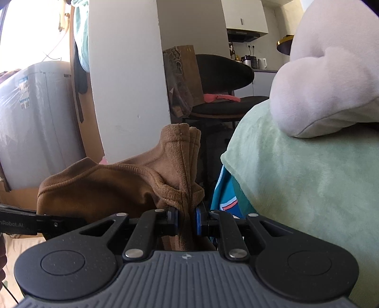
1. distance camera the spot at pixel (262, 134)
about 21.1 cm
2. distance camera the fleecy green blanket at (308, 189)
about 13.1 cm
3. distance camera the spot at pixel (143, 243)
about 6.4 cm
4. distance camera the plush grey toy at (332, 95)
about 8.4 cm
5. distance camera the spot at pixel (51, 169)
about 61.4 cm
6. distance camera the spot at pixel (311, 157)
about 13.2 cm
